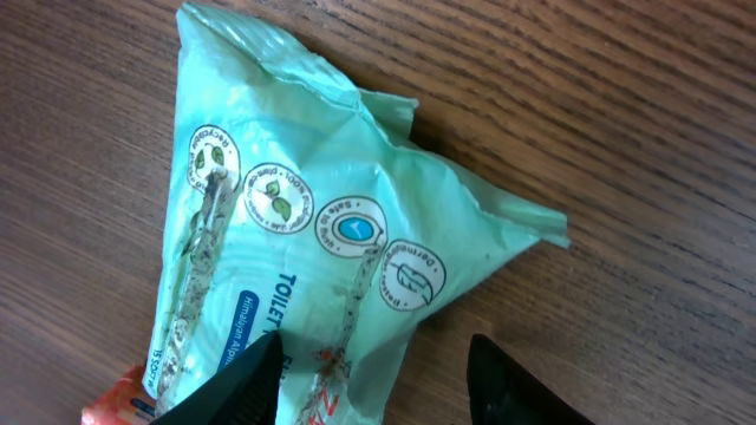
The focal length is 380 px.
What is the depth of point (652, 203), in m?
0.083
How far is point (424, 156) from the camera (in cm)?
7.5
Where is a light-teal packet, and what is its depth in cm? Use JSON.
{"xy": [337, 230], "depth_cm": 7.9}
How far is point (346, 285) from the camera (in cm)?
8.4
